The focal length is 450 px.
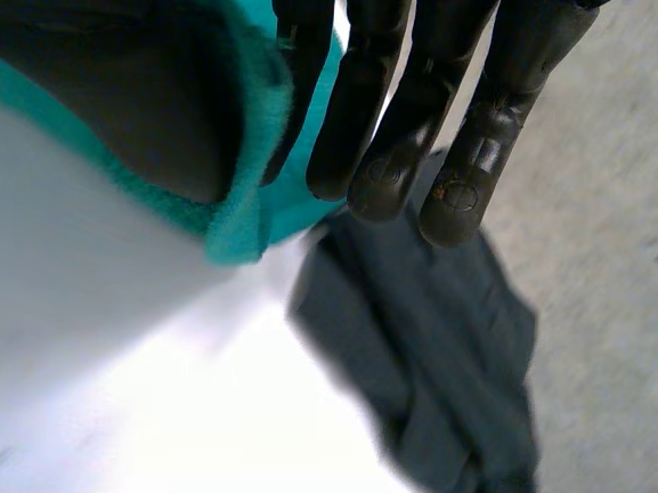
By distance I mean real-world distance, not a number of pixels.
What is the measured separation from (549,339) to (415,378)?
0.501 m

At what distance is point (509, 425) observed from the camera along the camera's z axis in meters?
0.267

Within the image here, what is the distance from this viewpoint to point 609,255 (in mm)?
596

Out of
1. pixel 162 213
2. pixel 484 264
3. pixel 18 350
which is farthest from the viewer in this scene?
pixel 484 264

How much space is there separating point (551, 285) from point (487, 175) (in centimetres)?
59.3

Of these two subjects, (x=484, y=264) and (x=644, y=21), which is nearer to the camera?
(x=484, y=264)

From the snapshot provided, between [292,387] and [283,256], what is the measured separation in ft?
0.242

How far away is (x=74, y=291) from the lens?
0.152 meters

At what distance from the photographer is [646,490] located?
26.94 inches

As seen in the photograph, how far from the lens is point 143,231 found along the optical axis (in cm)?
18.5

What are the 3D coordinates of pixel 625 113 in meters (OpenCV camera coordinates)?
(0.351, -0.158, 0.537)

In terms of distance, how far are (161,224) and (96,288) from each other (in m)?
0.044

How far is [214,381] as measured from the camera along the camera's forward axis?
188 mm

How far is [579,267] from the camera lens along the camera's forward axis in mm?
614

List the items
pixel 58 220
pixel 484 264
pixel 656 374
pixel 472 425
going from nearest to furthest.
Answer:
pixel 58 220, pixel 472 425, pixel 484 264, pixel 656 374

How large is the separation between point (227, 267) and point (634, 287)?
0.588m

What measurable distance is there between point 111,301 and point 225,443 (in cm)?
7.3

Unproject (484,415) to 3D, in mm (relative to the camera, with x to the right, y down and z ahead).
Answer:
(87, 95, 258)

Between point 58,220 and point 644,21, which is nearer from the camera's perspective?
point 58,220

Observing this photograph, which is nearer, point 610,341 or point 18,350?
point 18,350

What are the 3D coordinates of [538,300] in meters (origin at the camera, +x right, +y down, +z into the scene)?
(0.298, 0.077, 0.650)

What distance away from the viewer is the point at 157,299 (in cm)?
17.9

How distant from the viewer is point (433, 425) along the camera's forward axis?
250mm
